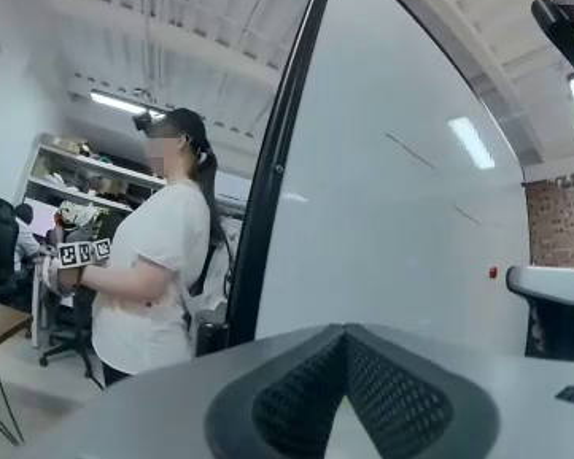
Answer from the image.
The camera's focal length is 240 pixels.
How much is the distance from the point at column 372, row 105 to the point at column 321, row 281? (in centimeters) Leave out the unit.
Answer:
24.7
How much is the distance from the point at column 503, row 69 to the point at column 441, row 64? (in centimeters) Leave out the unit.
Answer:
225.9
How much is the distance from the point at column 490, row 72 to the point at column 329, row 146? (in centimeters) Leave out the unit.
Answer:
246.8
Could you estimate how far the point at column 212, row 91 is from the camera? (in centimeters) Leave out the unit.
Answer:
309.5
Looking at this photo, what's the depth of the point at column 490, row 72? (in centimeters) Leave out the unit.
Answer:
140.0
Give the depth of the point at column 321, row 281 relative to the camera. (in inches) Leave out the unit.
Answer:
9.4
